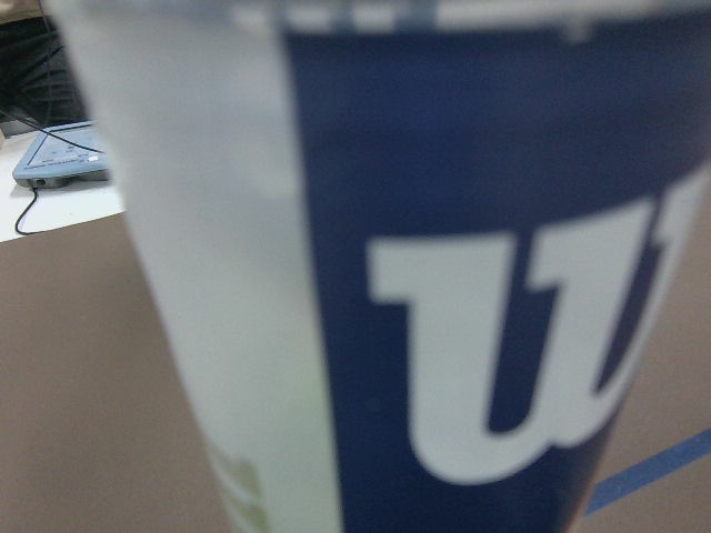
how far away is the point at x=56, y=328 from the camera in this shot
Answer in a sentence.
The image puts the point at x=56, y=328 at a depth of 36.0cm.
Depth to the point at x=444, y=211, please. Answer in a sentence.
From the viewpoint of this photo, the point at x=444, y=211 is 9.1cm away.
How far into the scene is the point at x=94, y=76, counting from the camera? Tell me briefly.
The point at x=94, y=76 sits 12.0cm from the camera.
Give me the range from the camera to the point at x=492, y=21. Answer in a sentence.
From the look of it, the point at x=492, y=21 is 9.8cm from the camera.
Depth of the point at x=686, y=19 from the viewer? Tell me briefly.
From the lens, the point at x=686, y=19 is about 13.0cm away.
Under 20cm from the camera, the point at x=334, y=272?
Yes
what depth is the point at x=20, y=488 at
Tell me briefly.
The depth at the point at x=20, y=488 is 25.8cm.
